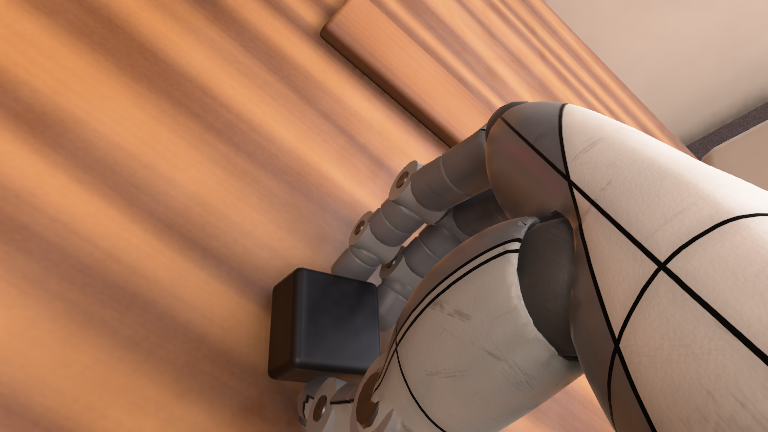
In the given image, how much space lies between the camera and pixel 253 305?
184 mm

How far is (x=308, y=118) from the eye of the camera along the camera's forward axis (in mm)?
243

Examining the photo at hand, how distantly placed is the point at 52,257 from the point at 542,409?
215 millimetres

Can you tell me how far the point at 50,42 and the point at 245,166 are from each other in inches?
3.13

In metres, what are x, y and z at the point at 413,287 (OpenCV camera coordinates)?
(0.011, 0.028, 0.199)

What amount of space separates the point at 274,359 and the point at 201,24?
0.15 meters

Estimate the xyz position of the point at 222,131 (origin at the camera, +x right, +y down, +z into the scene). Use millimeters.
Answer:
(-66, -35, 210)

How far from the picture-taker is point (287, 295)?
17.6cm

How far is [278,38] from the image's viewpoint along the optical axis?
255 millimetres

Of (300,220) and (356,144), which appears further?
(356,144)

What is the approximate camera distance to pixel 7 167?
157mm

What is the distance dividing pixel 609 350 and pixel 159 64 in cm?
20.0

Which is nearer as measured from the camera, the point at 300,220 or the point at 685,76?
the point at 300,220

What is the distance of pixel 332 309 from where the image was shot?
176 mm

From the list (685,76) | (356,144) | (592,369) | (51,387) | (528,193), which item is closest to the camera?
(592,369)

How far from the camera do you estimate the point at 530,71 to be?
41.5cm

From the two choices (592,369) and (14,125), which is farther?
(14,125)

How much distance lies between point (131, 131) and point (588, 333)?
173 mm

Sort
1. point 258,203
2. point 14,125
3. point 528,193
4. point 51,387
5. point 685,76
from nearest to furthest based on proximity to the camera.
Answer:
point 528,193, point 51,387, point 14,125, point 258,203, point 685,76

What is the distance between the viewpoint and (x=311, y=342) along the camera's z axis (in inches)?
6.54

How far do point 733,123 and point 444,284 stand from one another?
1.26 metres

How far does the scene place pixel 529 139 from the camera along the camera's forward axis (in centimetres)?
10.9

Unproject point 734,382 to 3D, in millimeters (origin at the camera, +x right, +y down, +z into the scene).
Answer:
(36, 17, 53)
